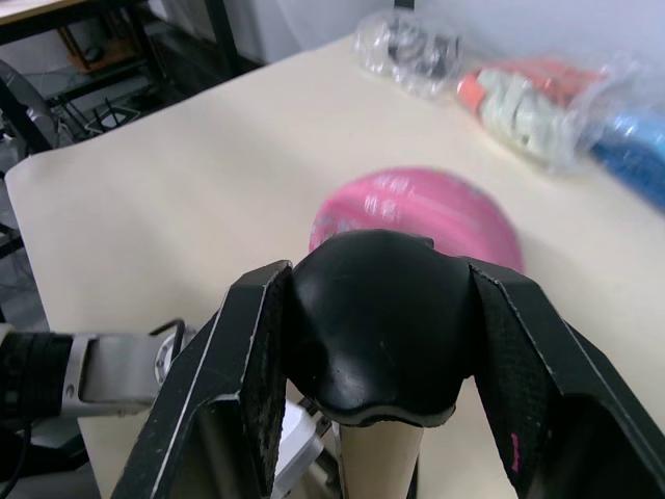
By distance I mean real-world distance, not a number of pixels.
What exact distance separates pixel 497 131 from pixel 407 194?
0.351 m

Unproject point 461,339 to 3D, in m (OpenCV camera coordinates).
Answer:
(0.025, 0.018, 0.078)

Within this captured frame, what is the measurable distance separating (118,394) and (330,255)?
25.8 cm

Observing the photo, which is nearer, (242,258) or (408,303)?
(408,303)

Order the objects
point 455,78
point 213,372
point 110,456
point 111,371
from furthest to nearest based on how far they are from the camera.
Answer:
point 455,78
point 110,456
point 111,371
point 213,372

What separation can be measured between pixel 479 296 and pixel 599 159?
581 mm

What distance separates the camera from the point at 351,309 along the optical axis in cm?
7.7

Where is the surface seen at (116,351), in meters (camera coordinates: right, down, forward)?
(-0.157, 0.075, 0.290)

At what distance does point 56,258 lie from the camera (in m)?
0.520

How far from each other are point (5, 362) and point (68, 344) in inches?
1.43

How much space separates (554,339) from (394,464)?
64 mm

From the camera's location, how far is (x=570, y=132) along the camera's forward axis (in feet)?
1.740

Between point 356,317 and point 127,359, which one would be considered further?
point 127,359

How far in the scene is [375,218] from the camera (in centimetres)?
31.6

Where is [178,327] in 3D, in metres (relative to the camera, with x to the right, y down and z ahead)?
(-0.119, 0.061, 0.307)

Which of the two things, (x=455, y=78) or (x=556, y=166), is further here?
(x=455, y=78)

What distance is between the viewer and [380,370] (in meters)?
0.071

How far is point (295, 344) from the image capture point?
3.16 inches

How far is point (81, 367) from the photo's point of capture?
0.277 meters

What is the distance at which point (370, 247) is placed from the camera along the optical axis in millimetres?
87

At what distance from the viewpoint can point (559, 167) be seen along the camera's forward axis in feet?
1.780

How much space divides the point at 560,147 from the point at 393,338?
558 millimetres

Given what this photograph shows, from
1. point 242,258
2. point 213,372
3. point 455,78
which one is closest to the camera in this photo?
point 213,372
